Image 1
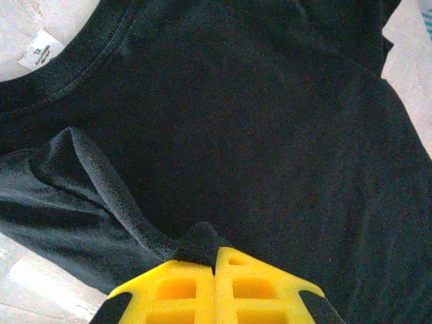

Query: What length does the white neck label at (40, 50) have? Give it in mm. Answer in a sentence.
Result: End to end, the white neck label at (40, 50) spans about 31 millimetres.
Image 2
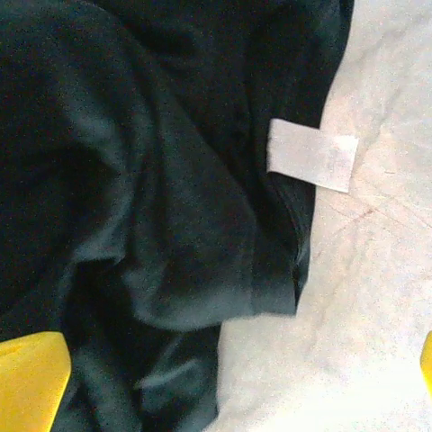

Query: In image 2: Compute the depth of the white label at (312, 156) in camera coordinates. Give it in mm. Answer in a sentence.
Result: Along the camera's viewing axis, the white label at (312, 156) is 192 millimetres out.
